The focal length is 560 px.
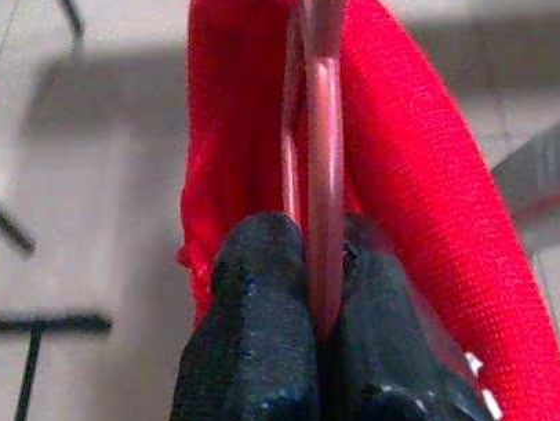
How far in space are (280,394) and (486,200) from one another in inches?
2.05

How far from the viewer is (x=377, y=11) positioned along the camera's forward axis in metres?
0.10

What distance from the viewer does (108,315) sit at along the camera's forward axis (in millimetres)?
909

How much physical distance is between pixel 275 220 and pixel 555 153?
0.43 meters

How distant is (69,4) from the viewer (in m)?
1.17

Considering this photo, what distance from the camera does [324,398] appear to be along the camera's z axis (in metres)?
0.07

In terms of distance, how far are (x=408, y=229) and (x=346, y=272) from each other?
0.81 inches

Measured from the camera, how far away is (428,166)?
93mm

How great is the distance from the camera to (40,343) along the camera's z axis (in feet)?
2.94

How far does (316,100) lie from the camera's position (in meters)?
0.07

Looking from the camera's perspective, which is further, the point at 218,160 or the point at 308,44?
the point at 218,160

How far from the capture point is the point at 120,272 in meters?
0.94

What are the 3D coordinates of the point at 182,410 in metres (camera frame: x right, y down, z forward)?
(-0.011, 0.022, 0.062)

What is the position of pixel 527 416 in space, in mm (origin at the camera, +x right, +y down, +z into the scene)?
(35, 29, 80)

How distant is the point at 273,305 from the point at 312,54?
33mm

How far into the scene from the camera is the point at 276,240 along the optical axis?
8.2cm

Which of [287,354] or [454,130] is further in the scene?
[454,130]

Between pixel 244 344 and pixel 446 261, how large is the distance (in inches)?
1.65

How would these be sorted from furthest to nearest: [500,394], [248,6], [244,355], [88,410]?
[88,410] > [248,6] > [500,394] > [244,355]

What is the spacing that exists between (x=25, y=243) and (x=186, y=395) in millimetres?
994

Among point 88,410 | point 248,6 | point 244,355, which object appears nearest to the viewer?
point 244,355

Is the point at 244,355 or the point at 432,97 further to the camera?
the point at 432,97

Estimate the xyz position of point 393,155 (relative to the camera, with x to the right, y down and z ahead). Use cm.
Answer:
(2.0, -0.9, 9.7)
